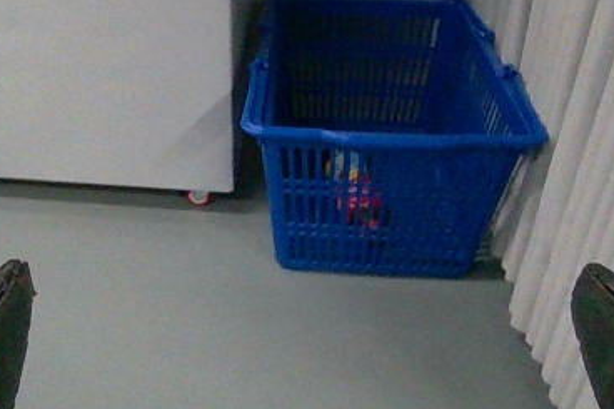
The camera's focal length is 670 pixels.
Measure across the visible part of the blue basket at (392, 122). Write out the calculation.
Real span ≈ 32.9 cm
Edge pixels: (244, 128), (546, 137)
Apparent span = √((546 - 244)² + (137 - 128)²) = 302 px
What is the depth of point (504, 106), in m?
0.804
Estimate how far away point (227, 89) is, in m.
0.886
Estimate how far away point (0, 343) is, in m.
0.088
